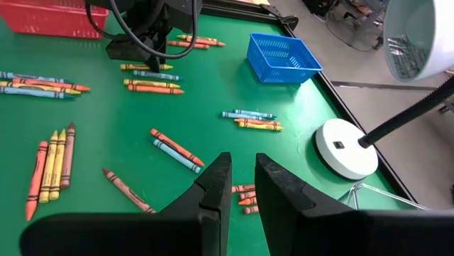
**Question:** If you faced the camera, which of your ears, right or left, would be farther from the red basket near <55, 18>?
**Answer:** left

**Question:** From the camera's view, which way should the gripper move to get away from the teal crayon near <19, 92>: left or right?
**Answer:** right

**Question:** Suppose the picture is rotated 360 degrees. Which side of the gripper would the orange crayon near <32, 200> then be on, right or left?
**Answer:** left

